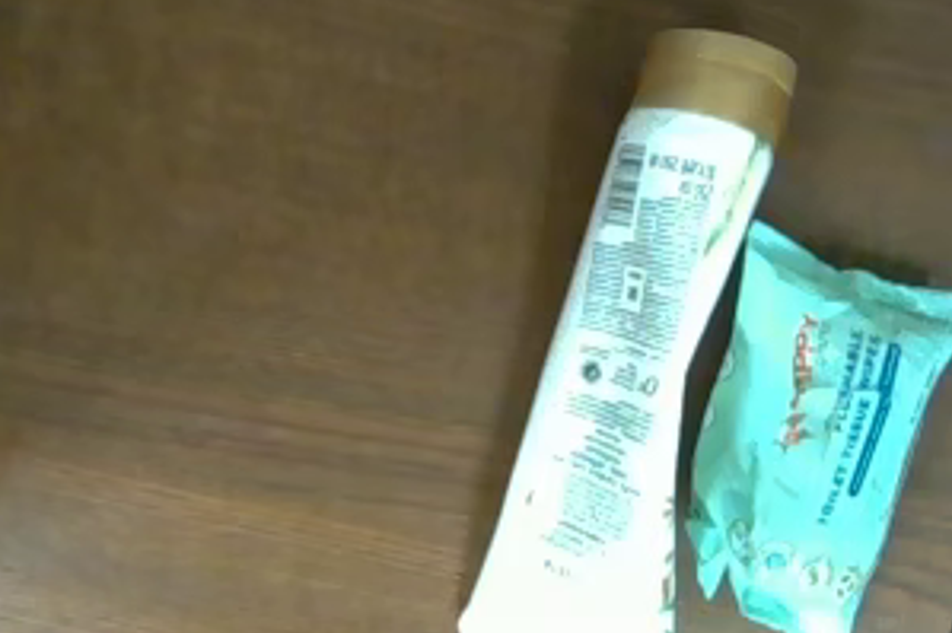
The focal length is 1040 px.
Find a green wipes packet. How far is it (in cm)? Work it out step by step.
Location: (848, 338)
Edge pixels: (742, 613), (864, 271)
Size in the image = sqrt((864 - 742)^2 + (613 - 271)^2) = 363 px
Actual size: about 11.7 cm
Depth = focal length * actual size / size in the image = 1040 * 11.7 / 363 = 33.5 cm
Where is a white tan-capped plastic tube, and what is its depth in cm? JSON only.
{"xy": [574, 596], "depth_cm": 32.4}
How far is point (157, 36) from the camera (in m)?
0.355
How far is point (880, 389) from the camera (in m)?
0.318
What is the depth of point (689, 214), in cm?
31.1
